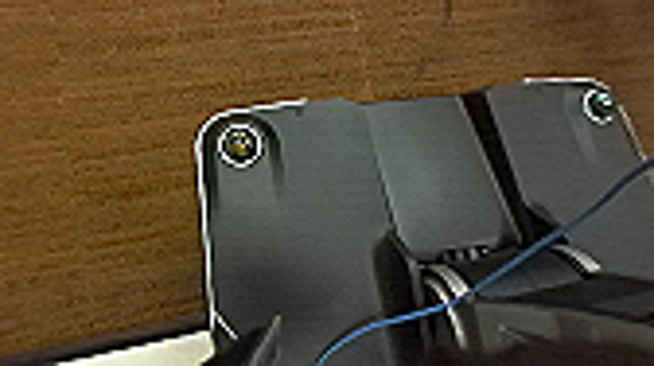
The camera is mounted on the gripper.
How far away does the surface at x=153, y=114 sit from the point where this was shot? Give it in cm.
Maybe 69.9 centimeters.
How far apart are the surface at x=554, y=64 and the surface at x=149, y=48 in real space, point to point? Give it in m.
roughly 0.959 meters
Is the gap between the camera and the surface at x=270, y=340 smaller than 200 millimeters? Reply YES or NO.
YES
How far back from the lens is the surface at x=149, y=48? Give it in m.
Depth: 0.727 meters.
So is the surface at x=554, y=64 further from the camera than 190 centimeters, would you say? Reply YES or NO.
NO
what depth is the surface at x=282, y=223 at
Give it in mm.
Somewhere near 435 millimeters.
